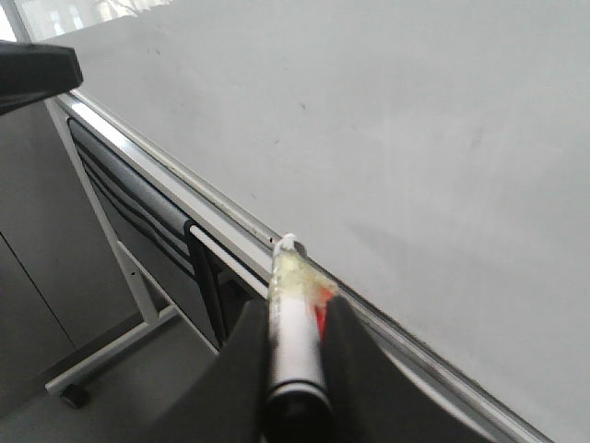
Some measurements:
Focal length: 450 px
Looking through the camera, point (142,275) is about 114.6 cm away.
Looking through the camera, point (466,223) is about 21.1 cm away.
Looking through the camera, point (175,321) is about 133.9 cm away.
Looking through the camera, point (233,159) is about 36.2 cm away.
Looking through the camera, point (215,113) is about 34.9 cm away.
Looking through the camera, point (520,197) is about 18.3 cm away.
